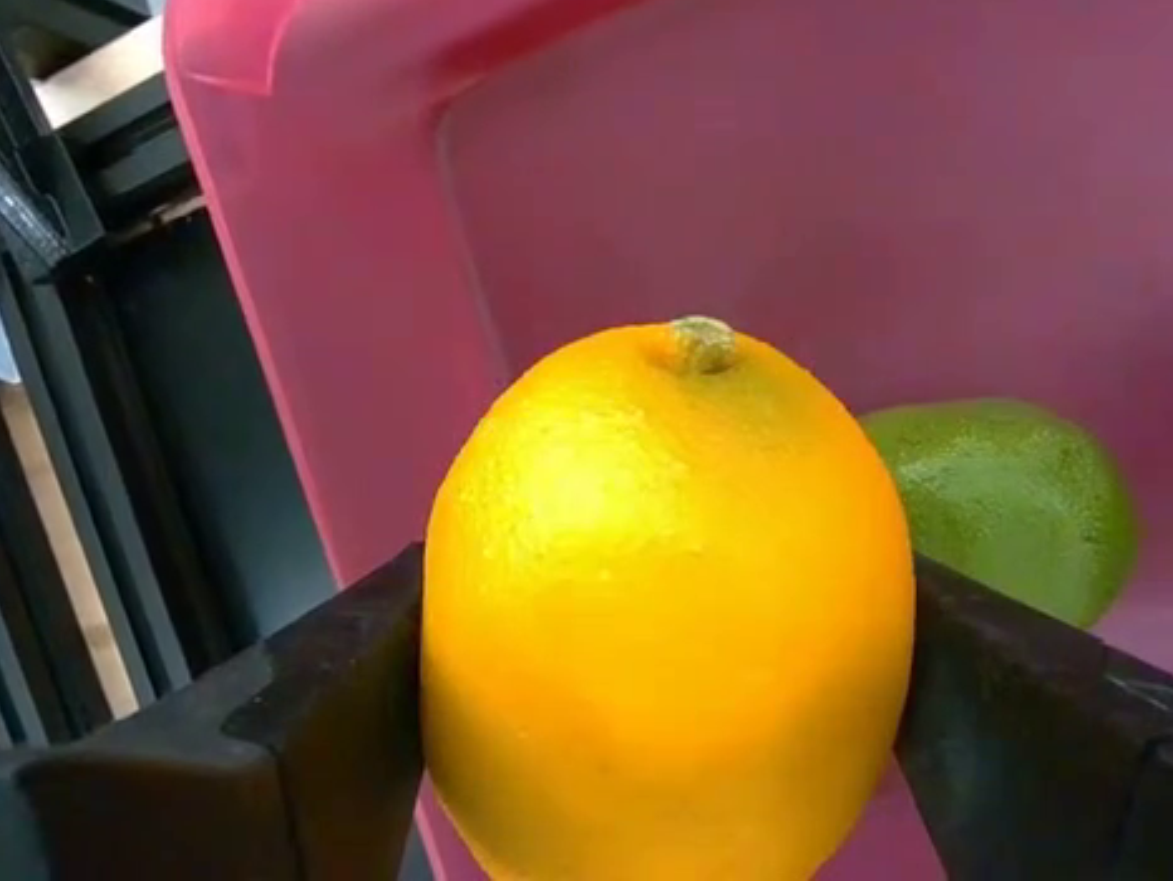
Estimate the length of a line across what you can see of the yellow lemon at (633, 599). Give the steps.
True size ~ 5.0 cm
Opposite edges: (424, 599), (914, 599)
Size in the image = 914 - 424 = 490 px
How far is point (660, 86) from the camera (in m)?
0.159
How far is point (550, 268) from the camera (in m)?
0.172
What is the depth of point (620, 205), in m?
0.166
